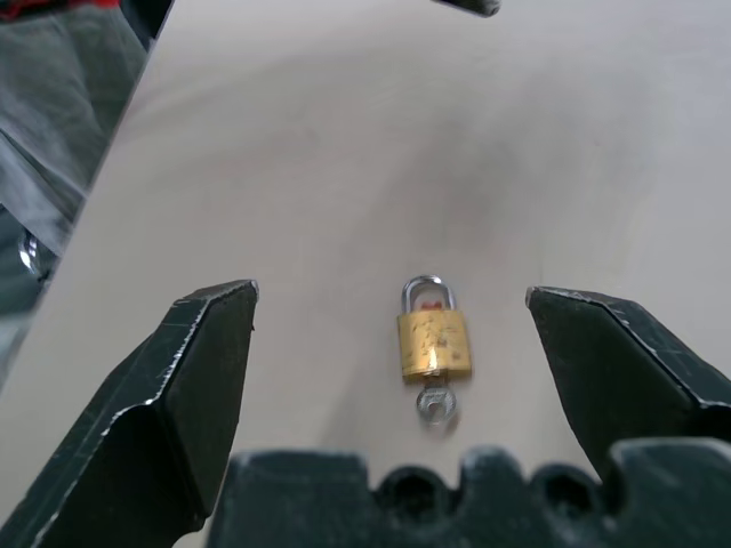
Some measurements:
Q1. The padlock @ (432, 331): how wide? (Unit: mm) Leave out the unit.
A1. 22

